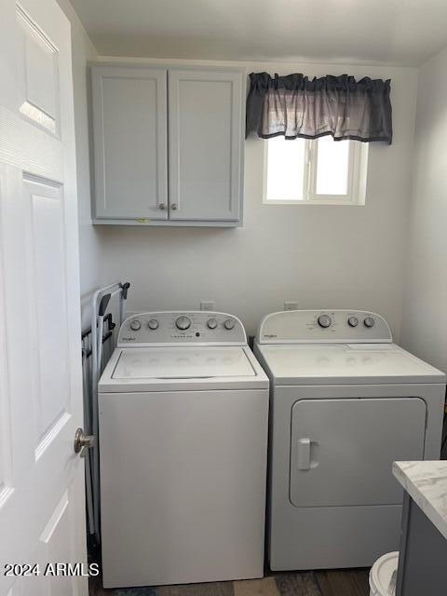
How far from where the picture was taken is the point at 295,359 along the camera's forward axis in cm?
207

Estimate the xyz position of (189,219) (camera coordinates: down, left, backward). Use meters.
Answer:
(-0.41, 0.18, -2.23)

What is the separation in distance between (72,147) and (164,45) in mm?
1421

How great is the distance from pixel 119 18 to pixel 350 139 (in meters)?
1.36

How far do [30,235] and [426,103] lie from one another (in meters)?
2.39

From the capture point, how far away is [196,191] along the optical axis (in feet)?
7.25

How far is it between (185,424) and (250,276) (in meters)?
1.13

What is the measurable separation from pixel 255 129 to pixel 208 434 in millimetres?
1675

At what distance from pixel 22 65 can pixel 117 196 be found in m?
1.36

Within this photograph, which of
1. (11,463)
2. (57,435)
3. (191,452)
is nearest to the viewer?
(11,463)

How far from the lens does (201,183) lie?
221cm

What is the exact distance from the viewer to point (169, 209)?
2.21 metres

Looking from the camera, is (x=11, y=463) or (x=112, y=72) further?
(x=112, y=72)

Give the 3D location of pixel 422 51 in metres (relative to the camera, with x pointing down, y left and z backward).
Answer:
(-1.32, -1.07, -2.29)

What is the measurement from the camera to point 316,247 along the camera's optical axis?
2.62 m

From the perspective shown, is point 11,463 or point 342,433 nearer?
point 11,463

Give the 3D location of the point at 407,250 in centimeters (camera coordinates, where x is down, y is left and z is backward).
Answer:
(-29, -115, -265)

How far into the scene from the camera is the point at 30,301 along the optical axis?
873 mm

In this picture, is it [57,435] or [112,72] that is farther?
[112,72]

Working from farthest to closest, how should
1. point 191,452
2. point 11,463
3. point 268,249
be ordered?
point 268,249 → point 191,452 → point 11,463

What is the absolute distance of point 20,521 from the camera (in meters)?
0.82

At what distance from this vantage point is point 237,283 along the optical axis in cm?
261

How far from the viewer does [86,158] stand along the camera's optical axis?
2.12 metres
